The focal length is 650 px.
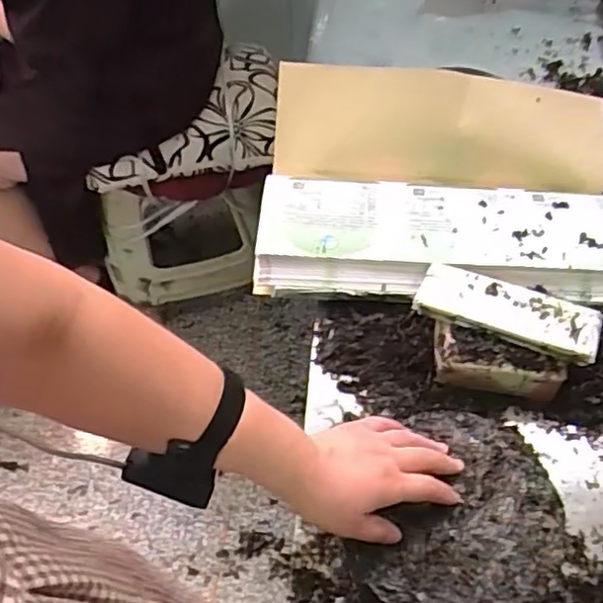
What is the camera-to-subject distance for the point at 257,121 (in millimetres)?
1187

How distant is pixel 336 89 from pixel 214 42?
31.2 centimetres

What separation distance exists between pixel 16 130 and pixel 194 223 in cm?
58.8

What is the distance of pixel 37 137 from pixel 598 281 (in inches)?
37.48

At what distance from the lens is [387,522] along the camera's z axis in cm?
55.6

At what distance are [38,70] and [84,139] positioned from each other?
0.426ft

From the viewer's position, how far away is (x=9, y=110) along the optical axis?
1.158 meters

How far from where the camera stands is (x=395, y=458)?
1.842ft

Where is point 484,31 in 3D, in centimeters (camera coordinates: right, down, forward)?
(31.3, -46.1, 107.0)

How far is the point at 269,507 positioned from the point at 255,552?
0.280 ft

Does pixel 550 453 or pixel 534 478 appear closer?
pixel 534 478

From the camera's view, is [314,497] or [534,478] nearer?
[314,497]

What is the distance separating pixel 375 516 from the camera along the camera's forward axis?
21.29 inches

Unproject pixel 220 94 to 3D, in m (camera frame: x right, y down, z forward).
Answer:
(-0.148, -0.386, 1.215)

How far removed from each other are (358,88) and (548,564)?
0.620 meters

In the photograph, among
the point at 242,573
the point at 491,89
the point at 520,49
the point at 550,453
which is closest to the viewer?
the point at 550,453

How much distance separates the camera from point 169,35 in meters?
1.071

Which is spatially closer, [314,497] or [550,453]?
[314,497]

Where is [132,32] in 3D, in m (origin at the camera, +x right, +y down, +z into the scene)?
(-0.272, -0.439, 1.074)

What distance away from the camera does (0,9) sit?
1.006 meters

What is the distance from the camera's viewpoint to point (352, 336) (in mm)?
791

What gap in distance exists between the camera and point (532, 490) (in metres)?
0.588

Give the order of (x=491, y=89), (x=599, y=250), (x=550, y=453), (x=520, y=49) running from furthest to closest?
(x=520, y=49) → (x=491, y=89) → (x=599, y=250) → (x=550, y=453)
